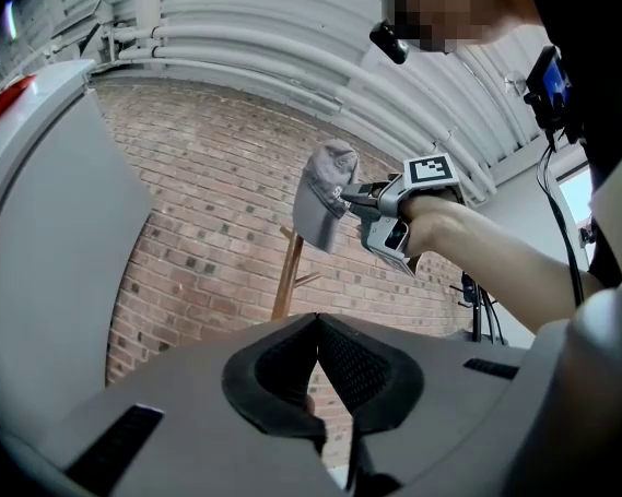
Do you have the cap in sight? Answer yes or no. -> Yes
farther from camera: the point at (370,192) or the point at (257,263)? -> The point at (257,263)
